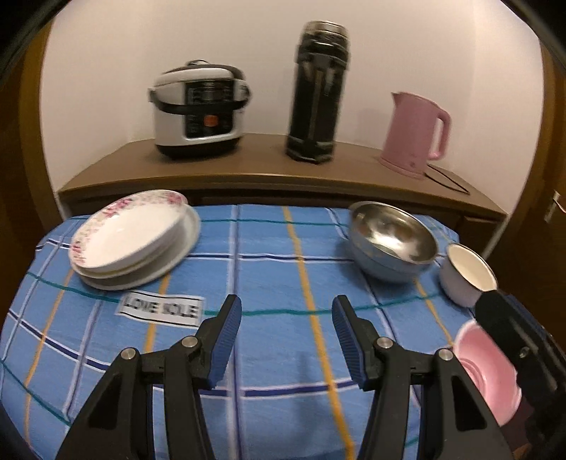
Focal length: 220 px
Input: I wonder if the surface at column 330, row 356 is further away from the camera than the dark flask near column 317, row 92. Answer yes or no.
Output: no
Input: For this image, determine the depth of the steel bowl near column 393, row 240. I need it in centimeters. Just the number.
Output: 28.6
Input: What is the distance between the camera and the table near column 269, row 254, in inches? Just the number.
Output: 10.5
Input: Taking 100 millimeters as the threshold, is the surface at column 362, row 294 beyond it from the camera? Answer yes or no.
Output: yes
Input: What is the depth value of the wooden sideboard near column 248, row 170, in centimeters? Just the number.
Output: 36.7
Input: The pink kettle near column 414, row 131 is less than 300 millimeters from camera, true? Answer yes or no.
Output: no
